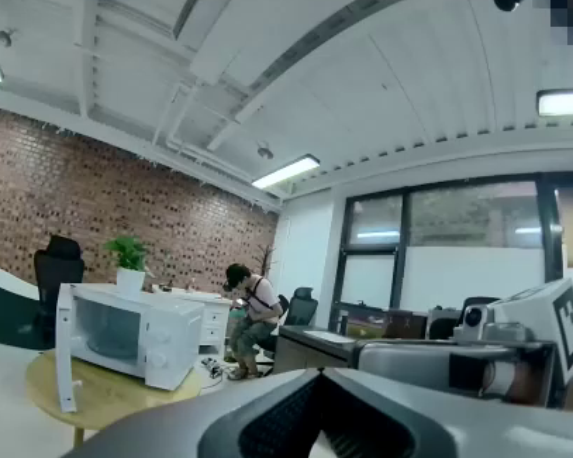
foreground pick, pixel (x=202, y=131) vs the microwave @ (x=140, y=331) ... microwave @ (x=140, y=331)
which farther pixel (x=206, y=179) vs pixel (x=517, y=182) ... pixel (x=206, y=179)
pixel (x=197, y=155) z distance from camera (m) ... 2.98
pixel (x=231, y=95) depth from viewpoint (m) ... 2.22
